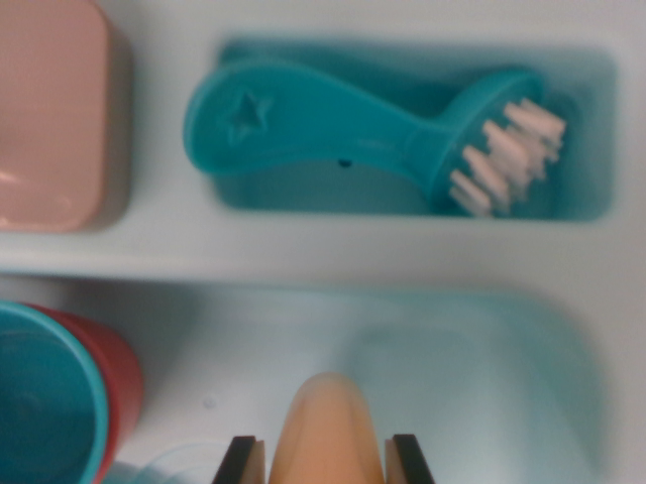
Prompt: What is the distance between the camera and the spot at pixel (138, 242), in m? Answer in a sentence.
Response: The estimated depth of the spot at pixel (138, 242) from the camera is 0.141 meters.

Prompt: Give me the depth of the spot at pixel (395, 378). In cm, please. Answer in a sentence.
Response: The spot at pixel (395, 378) sits 20.5 centimeters from the camera.

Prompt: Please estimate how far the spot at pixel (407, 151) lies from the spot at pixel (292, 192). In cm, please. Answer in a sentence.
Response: The spot at pixel (292, 192) lies at a distance from the spot at pixel (407, 151) of about 3.2 centimeters.

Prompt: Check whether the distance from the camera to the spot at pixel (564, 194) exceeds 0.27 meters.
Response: no

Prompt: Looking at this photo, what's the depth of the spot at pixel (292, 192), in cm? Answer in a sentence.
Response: The camera sees the spot at pixel (292, 192) at a depth of 16.3 centimeters.

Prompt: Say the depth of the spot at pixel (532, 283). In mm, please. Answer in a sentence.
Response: The spot at pixel (532, 283) appears at a camera distance of 142 millimeters.

